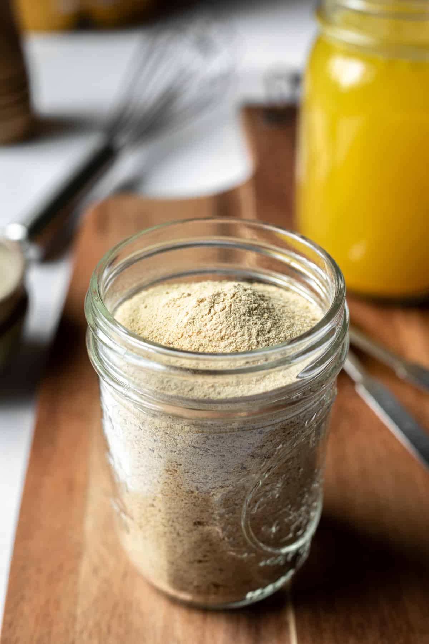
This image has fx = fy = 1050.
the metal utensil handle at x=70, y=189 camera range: 21 inches
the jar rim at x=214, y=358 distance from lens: 10 inches
